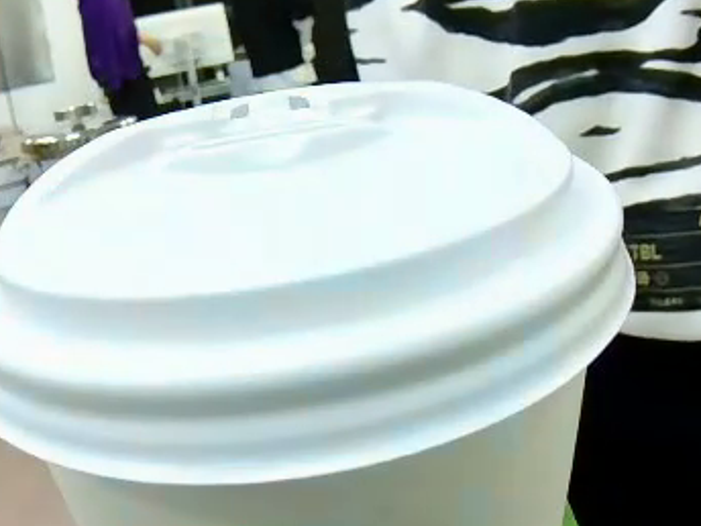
The point at <164, 1> and the point at <23, 516>: which of them is farther from the lens? The point at <164, 1>.
The point at <21, 421> and the point at <58, 496>: which of them is farther from the lens? The point at <58, 496>.
The point at <66, 11> and the point at <367, 404>: which of them is farther from the lens? The point at <66, 11>.
